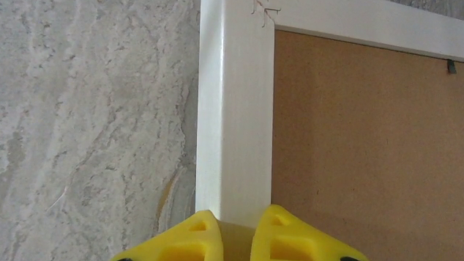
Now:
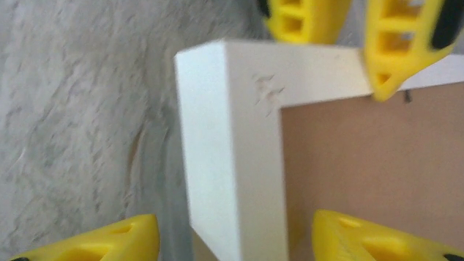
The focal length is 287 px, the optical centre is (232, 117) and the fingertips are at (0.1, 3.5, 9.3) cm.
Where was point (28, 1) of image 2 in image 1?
[84, 52]
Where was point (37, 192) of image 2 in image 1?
[73, 228]
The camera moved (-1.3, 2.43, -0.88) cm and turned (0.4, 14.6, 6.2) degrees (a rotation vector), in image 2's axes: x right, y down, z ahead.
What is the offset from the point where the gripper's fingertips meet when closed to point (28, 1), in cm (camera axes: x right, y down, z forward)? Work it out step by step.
Match in image 1: (84, 52)
Lens distortion: small
With the camera's turn undone = (84, 52) rotated by (-0.4, -14.6, -6.2) degrees = (-33, 66)
Parallax in y = 66 − 1 = 65 px
Pixels from centre = 66 − 117 = -51 px
Depth = (focal length × move down − pixels from centre × move ahead) / parallax = (287 × 2.43 − (-51) × (-0.88)) / 65 = (697.41 − 44.88) / 65 = 652.53 / 65 = 10.0 cm
Right of the camera = (x − centre x) × depth / focal length = (28 − 232) × 10.0 / 287 = -7.1 cm
Down from the camera = (y − centre y) × depth / focal length = (1 − 117) × 10.0 / 287 = -4.0 cm
From the fingertips = (right, down, depth) − fingertips = (-7.1, -4.0, 10.0) − (0.1, 3.5, 9.3) = (-7.2, -7.5, 0.7) cm
Would the fingertips close on that exact spot? no
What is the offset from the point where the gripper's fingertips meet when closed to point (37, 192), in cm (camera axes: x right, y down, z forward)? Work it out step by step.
Match in image 1: (73, 228)
Lens distortion: small
With the camera's turn undone = (73, 228) rotated by (-0.4, -14.6, -6.2) degrees = (-24, 277)
Parallax in y = 277 − 192 = 85 px
Pixels from centre = 277 − 117 = 160 px
Depth = (focal length × move down − pixels from centre × move ahead) / parallax = (287 × 2.43 − 160 × (-0.88)) / 85 = (697.41 − (-140.8)) / 85 = 838.21 / 85 = 9.9 cm
Right of the camera = (x − centre x) × depth / focal length = (37 − 232) × 9.9 / 287 = -6.7 cm
Down from the camera = (y − centre y) × depth / focal length = (192 − 117) × 9.9 / 287 = 2.6 cm
From the fingertips = (right, down, depth) − fingertips = (-6.7, 2.6, 9.9) − (0.1, 3.5, 9.3) = (-6.8, -0.9, 0.6) cm
Would the fingertips close on that exact spot? no
